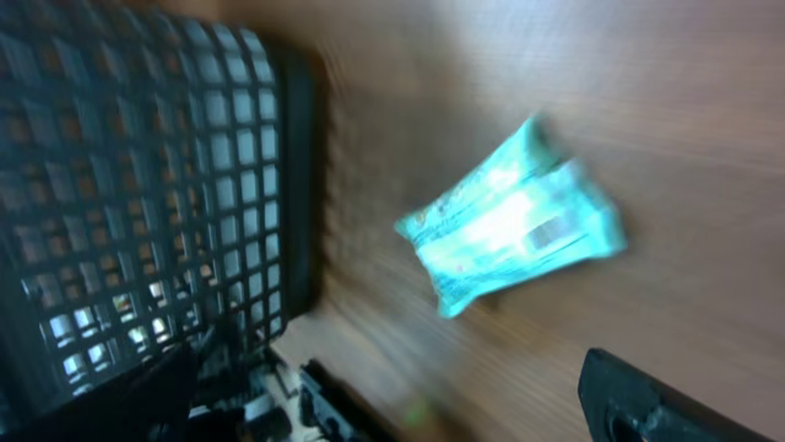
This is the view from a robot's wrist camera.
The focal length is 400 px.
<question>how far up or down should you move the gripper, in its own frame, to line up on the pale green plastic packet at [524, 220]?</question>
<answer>0.020 meters down</answer>
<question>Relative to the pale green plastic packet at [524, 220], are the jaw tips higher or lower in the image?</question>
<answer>lower</answer>
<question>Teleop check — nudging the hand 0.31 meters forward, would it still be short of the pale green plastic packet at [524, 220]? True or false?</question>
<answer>false</answer>
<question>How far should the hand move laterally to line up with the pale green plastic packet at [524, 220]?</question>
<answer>0.074 meters right</answer>
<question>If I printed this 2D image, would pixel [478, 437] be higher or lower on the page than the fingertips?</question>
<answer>lower</answer>
